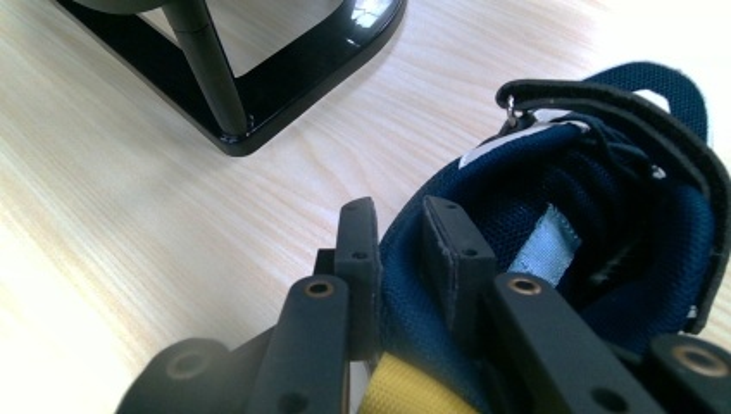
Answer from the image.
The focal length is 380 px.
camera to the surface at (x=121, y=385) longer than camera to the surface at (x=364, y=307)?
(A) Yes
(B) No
A
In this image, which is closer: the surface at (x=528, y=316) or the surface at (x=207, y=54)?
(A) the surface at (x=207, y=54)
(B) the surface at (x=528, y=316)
B
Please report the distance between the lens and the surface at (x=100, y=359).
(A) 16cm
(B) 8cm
A
